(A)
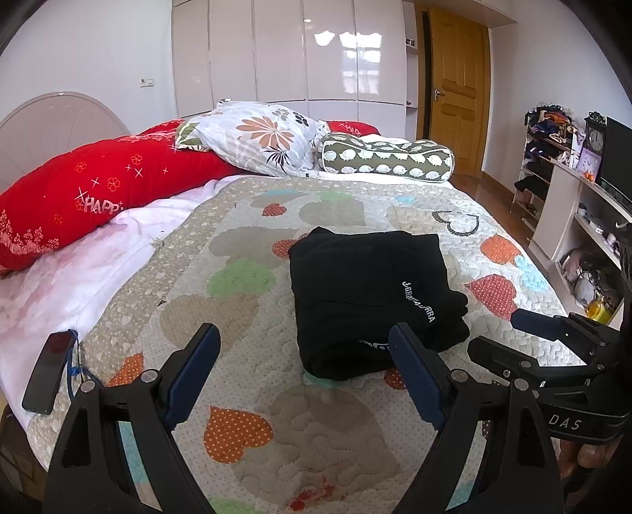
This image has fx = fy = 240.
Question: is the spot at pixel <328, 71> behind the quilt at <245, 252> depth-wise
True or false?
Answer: true

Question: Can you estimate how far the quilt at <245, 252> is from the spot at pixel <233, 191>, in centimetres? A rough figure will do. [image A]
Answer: 27 centimeters

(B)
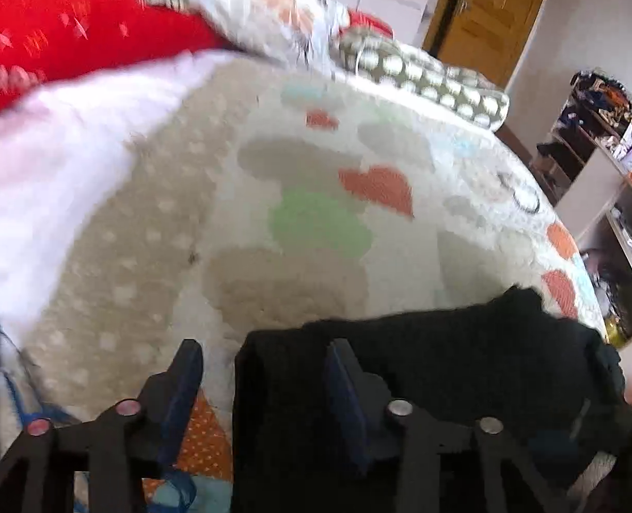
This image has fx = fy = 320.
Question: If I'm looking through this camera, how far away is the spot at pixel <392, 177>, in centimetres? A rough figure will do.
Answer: 38 centimeters

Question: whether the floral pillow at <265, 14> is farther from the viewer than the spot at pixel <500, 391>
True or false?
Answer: true

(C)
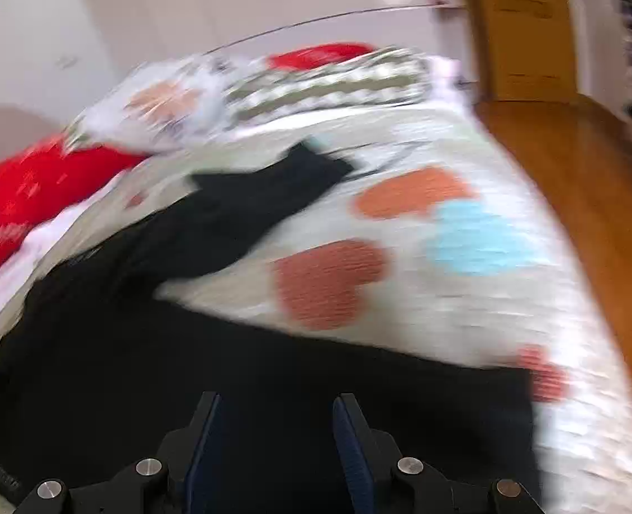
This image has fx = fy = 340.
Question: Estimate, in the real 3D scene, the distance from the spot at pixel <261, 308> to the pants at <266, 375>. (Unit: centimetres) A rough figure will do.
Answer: 6 centimeters

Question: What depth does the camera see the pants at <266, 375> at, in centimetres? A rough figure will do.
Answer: 19 centimeters

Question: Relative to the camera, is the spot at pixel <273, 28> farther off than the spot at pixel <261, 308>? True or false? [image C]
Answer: true

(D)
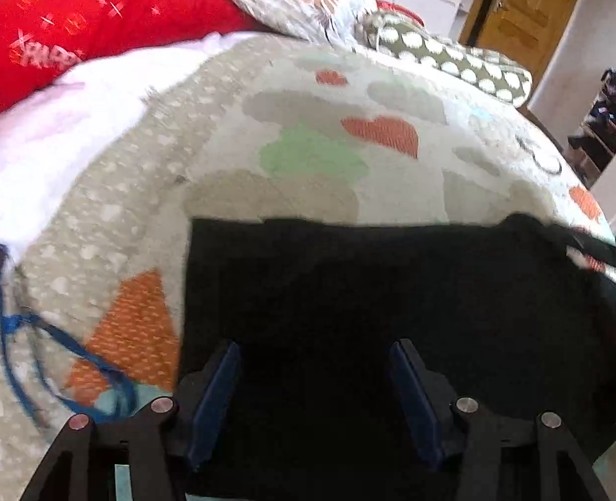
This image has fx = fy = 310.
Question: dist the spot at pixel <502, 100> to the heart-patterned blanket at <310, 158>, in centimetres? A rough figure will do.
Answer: 60 centimeters

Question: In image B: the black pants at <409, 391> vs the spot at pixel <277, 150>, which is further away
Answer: the spot at pixel <277, 150>

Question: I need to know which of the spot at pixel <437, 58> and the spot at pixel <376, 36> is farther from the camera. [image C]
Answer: the spot at pixel <376, 36>

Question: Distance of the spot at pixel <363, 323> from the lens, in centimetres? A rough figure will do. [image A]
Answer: 19 centimeters

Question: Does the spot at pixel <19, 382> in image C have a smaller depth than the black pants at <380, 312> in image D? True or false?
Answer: false

